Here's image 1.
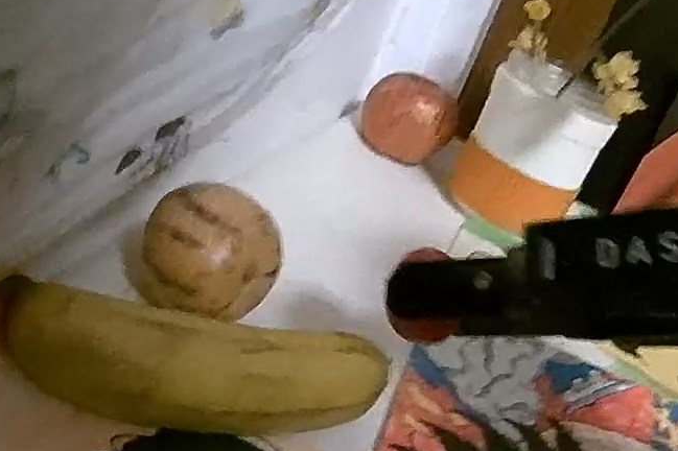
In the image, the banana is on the left.
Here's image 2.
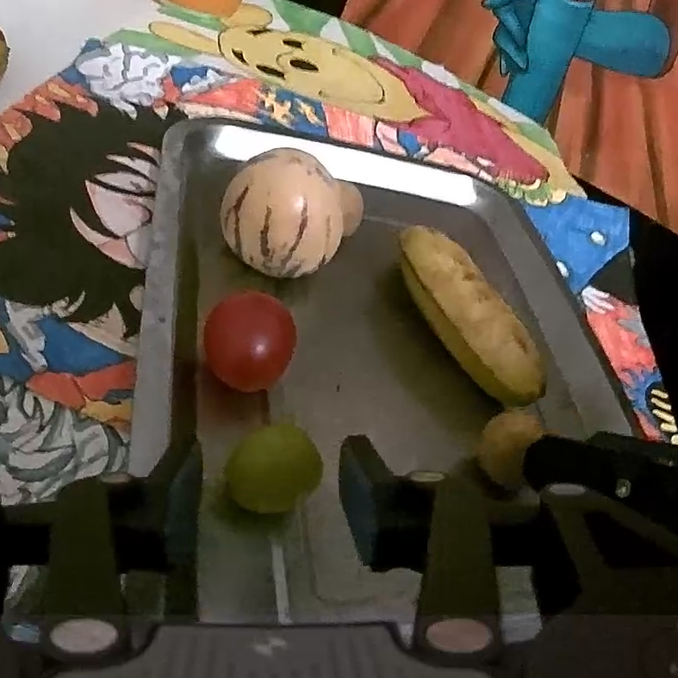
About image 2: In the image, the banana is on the right.
